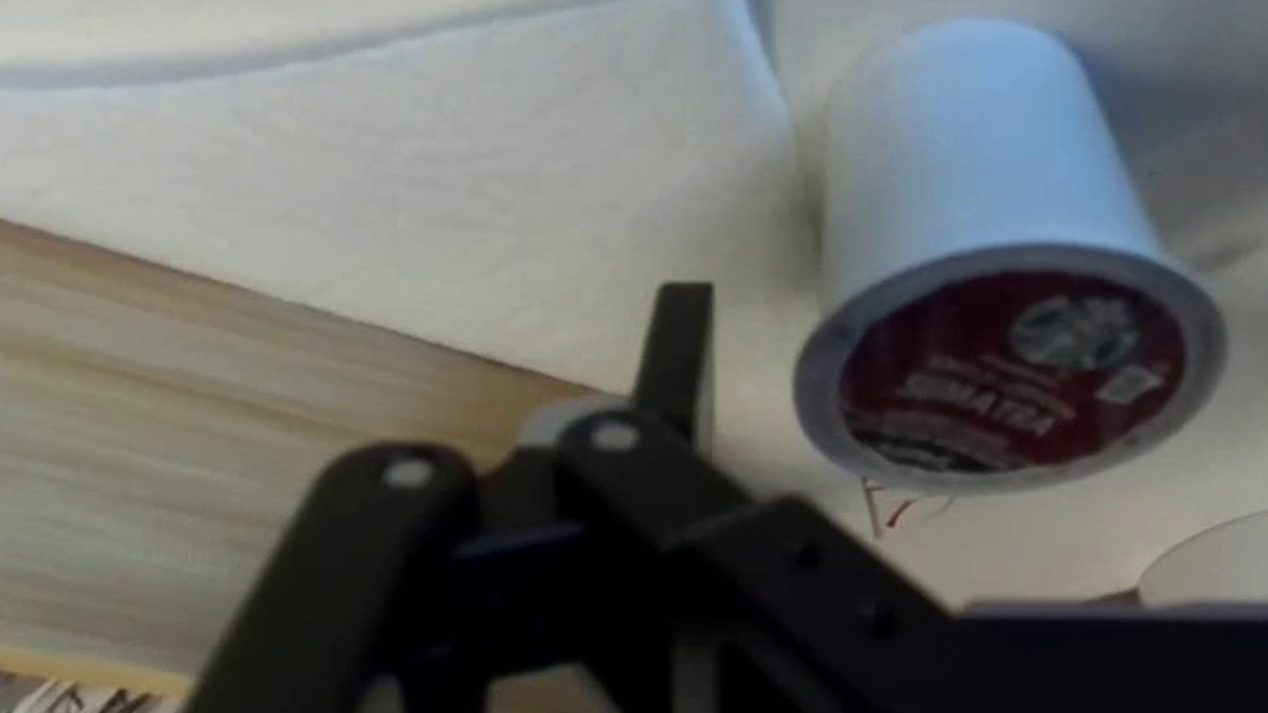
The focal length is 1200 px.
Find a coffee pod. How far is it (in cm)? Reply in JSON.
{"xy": [979, 151], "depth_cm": 13.4}
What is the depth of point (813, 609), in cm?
8.7
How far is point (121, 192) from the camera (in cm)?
17.3
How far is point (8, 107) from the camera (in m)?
0.161
